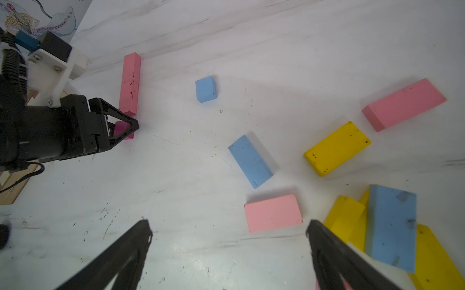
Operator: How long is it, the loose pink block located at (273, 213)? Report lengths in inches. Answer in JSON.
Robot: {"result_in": 2}
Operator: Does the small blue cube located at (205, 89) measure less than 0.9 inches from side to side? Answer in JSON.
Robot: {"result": false}
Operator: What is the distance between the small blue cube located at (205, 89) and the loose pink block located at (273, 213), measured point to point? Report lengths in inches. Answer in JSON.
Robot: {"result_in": 7}
